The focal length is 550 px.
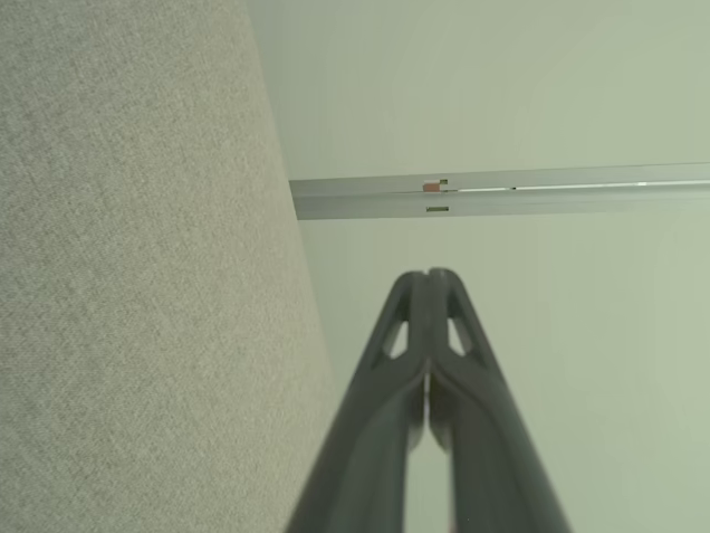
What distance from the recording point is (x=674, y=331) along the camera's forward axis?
2.841 feet

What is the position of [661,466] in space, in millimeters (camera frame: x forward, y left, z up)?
(1055, -634, -414)

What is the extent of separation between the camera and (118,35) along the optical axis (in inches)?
9.64

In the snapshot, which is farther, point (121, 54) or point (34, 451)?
point (121, 54)

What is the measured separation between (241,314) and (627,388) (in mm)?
848

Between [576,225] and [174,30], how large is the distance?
2.177ft

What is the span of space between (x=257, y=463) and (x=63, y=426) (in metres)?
0.190

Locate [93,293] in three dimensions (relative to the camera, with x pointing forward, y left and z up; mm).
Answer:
(230, 105, -11)

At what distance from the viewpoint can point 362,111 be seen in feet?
2.488

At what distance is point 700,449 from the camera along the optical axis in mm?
1010

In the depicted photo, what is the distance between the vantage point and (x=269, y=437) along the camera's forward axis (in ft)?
1.341

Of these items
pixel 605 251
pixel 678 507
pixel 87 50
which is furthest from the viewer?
pixel 678 507

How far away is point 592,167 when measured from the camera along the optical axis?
2.397 ft

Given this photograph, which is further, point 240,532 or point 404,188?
point 404,188

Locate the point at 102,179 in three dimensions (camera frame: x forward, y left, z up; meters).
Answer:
(0.235, 0.105, 0.037)

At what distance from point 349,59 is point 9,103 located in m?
0.583

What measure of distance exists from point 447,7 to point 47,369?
62.0 centimetres

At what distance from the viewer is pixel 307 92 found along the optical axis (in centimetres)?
75.3

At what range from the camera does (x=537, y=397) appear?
1007 mm

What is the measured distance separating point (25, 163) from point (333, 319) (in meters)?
0.803

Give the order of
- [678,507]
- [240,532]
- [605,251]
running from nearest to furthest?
[240,532] < [605,251] < [678,507]

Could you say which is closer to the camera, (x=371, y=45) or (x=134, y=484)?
(x=134, y=484)

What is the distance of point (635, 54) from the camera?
2.083ft
